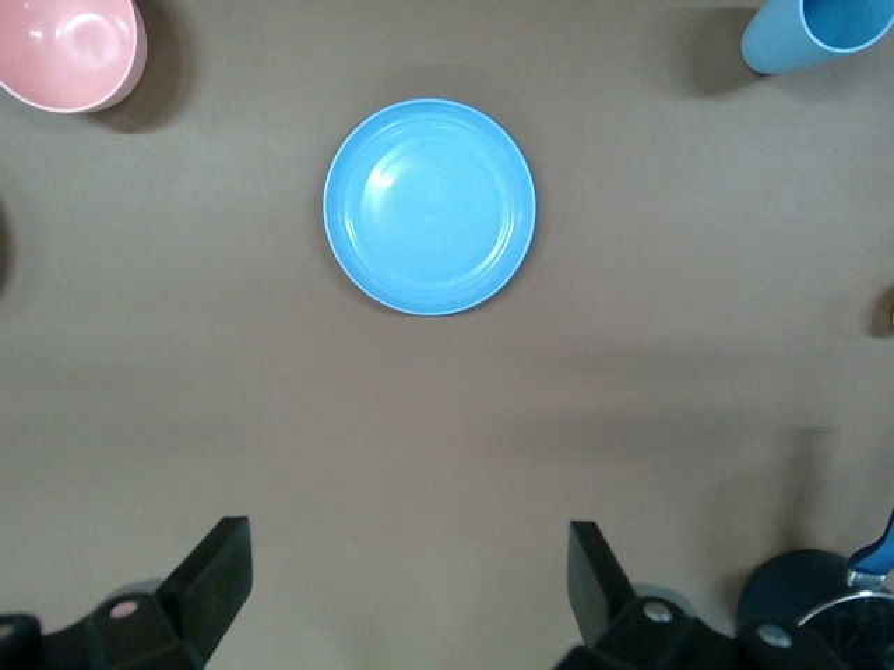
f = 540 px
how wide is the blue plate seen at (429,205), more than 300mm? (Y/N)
N
